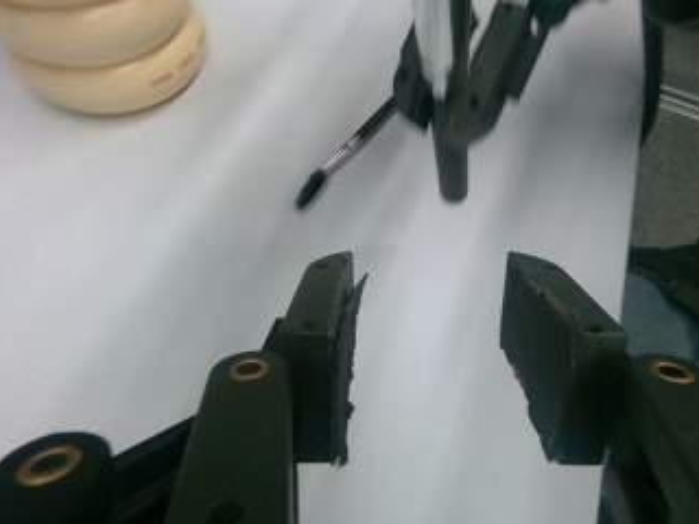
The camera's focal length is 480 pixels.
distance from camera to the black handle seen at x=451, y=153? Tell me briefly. In camera coordinates, the black handle seen at x=451, y=153 has a depth of 13.8 centimetres.
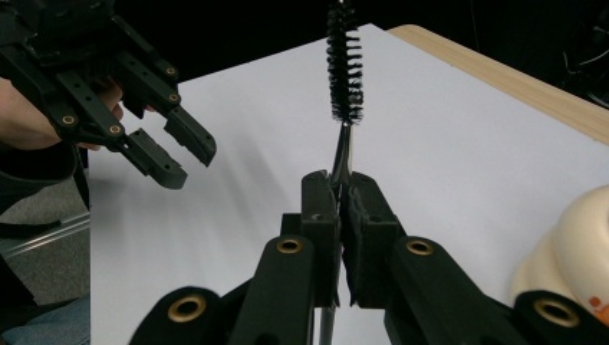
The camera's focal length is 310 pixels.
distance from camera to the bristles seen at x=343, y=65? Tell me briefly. In camera coordinates, the bristles seen at x=343, y=65 has a depth of 9.0 centimetres.
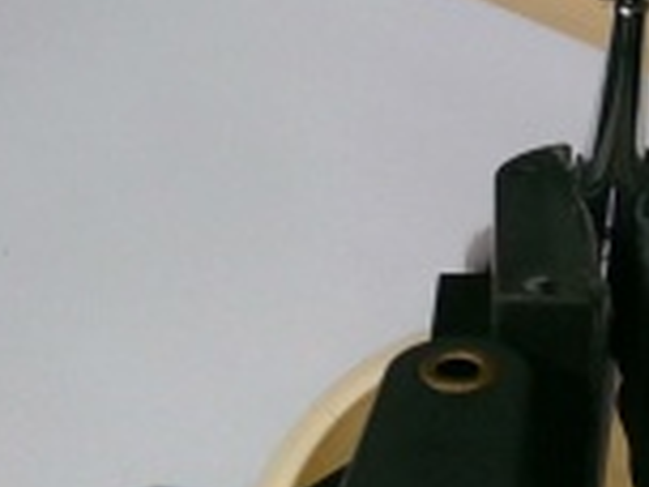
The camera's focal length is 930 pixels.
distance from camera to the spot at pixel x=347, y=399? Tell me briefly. In camera coordinates, the spot at pixel x=347, y=399 has a depth of 18.3 centimetres.
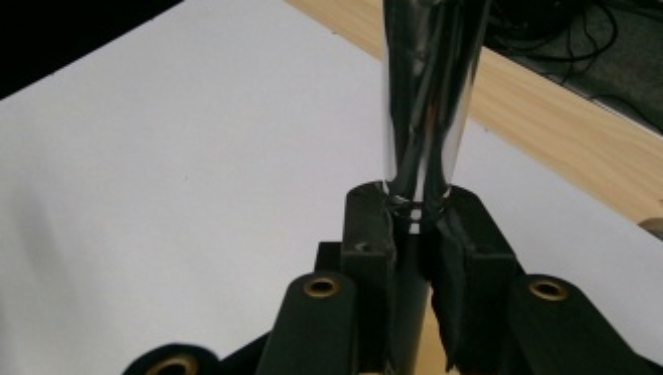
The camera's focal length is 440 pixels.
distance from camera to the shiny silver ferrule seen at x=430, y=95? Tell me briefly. In camera coordinates, the shiny silver ferrule seen at x=430, y=95 has a depth of 7.3 centimetres.
